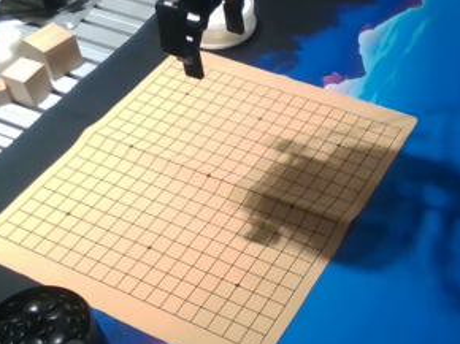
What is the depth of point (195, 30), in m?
0.761
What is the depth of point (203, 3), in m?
0.754
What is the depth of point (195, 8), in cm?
75.4
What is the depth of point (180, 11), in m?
0.723
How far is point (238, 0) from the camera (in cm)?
82.2
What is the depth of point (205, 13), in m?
0.757
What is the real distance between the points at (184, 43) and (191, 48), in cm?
1.9
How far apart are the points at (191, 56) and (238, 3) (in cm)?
10.1
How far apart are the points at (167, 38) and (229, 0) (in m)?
0.115
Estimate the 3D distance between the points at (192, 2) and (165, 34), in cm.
4.2
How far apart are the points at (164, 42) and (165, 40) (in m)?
0.003
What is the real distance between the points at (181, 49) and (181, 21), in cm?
3.0
